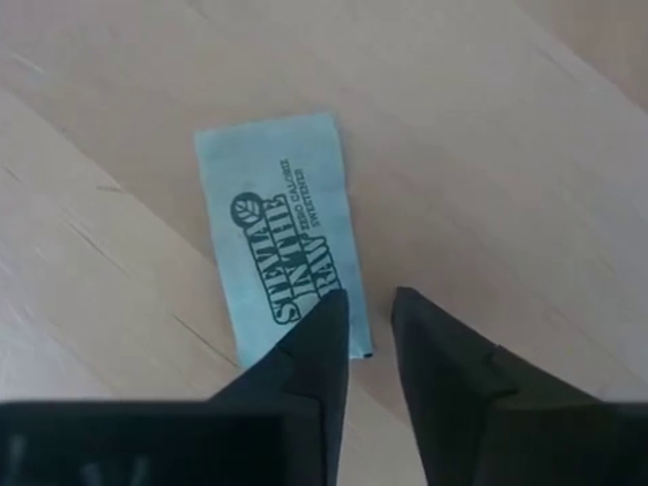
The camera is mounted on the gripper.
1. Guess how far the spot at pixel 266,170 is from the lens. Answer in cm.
About 9.9 cm
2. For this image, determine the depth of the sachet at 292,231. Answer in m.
About 0.100 m
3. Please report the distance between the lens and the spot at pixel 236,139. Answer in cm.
About 9.8 cm
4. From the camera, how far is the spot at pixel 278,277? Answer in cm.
About 10.2 cm
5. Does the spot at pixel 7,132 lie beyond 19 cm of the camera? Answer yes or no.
No
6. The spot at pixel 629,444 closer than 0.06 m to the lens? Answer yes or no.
Yes
